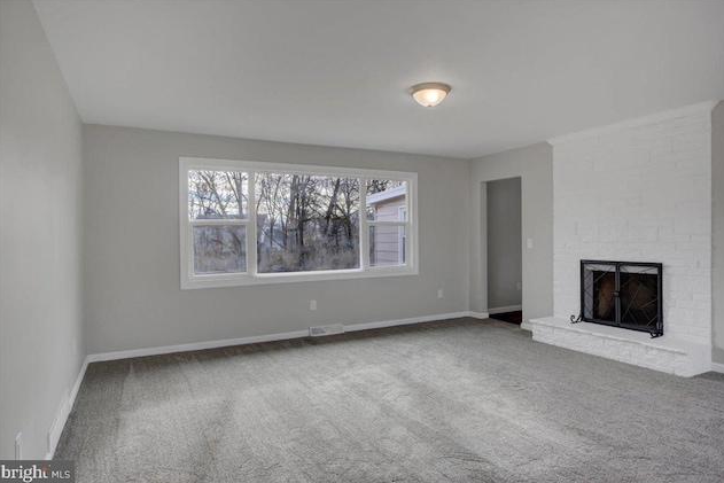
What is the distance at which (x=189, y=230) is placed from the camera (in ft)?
15.8

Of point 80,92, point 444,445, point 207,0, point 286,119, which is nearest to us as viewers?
point 207,0

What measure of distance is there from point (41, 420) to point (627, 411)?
143 inches

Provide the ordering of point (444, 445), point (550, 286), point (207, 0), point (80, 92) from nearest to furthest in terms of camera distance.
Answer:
point (207, 0), point (444, 445), point (80, 92), point (550, 286)

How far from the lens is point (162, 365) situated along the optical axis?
13.8ft

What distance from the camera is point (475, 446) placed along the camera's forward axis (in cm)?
255

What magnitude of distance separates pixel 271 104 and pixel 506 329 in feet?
13.2

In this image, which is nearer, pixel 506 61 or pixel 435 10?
pixel 435 10

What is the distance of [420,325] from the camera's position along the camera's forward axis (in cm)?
602

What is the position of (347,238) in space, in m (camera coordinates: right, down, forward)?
(-0.20, -0.05, 5.82)

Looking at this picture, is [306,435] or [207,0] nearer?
[207,0]

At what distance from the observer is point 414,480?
2213mm

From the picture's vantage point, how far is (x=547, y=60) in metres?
2.91

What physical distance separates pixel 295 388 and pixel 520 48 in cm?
297

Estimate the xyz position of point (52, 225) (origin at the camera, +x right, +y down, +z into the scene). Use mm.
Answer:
(-1907, -99, 2686)

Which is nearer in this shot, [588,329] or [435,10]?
[435,10]

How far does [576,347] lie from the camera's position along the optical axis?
15.2ft

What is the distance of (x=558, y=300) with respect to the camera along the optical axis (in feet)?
17.3

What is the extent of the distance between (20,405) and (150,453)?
87cm

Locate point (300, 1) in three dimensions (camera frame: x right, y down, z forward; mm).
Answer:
(-307, -1186, 2157)

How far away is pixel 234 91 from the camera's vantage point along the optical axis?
345cm

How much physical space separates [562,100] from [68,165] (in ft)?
13.3

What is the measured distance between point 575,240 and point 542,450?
126 inches
